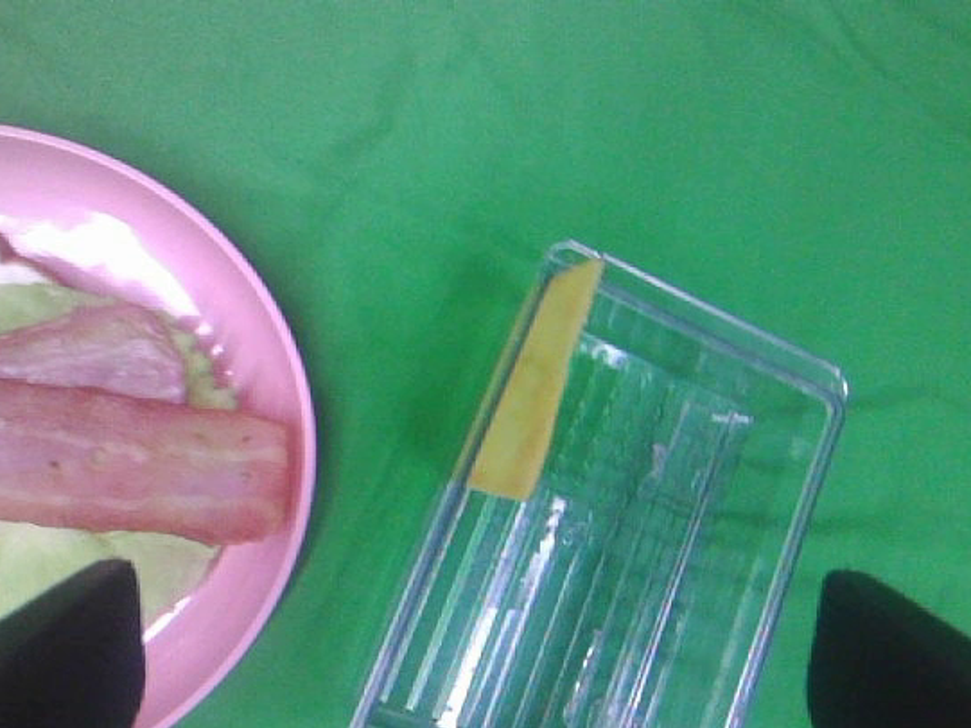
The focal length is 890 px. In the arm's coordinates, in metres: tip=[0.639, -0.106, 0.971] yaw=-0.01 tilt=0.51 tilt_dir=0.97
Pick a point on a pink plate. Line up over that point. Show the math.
Pink plate: at (74, 210)
Where the gripper would land: (304, 519)
Error right in the image ~ -0.074 m
Error up in the image ~ 0.103 m
Image right, in the arm's axes = (cos(yaw), sin(yaw)) = (cos(-0.01), sin(-0.01)) = (1.000, -0.010)
Image up, in the arm's axes = (-sin(yaw), cos(yaw)) = (0.010, 1.000)
Move = error right * image right + error up * image up = -0.074 * (1.000, -0.010) + 0.103 * (0.010, 1.000) = (-0.073, 0.104) m
Goal = tip + move = (0.639, -0.106) + (-0.073, 0.104) = (0.566, -0.002) m
Distance to move = sqrt((-0.073)**2 + 0.104**2) = 0.127 m
Lined up to begin with (within 0.02 m)? 0.127 >= 0.02, so no
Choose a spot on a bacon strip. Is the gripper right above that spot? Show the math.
Bacon strip: at (6, 449)
Where the gripper would land: (304, 519)
Error right in the image ~ -0.089 m
Error up in the image ~ 0.024 m
Image right, in the arm's axes = (cos(yaw), sin(yaw)) = (cos(-0.01), sin(-0.01)) = (1.000, -0.010)
Image up, in the arm's axes = (-sin(yaw), cos(yaw)) = (0.010, 1.000)
Move = error right * image right + error up * image up = -0.089 * (1.000, -0.010) + 0.024 * (0.010, 1.000) = (-0.089, 0.025) m
Goal = tip + move = (0.639, -0.106) + (-0.089, 0.025) = (0.550, -0.081) m
Distance to move = sqrt((-0.089)**2 + 0.025**2) = 0.092 m
Lined up (within 0.02 m)? 0.092 >= 0.02, so no
